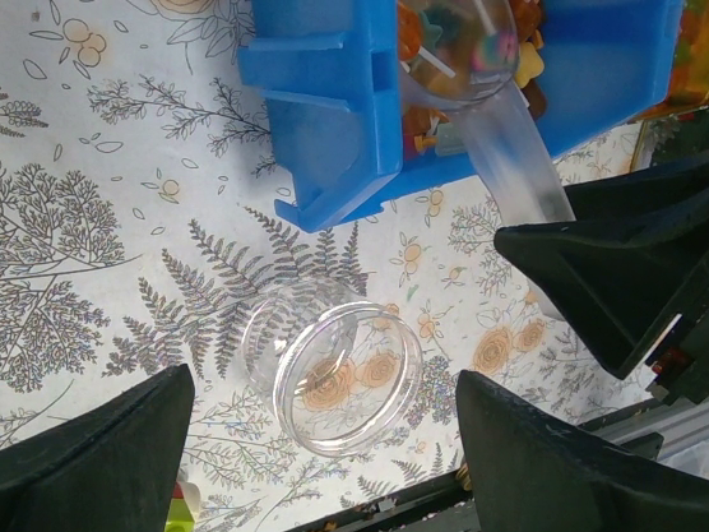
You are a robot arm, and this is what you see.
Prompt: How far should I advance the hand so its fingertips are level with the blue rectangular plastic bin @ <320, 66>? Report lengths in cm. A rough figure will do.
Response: 10

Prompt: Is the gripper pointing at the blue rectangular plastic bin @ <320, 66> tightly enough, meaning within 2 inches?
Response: Yes.

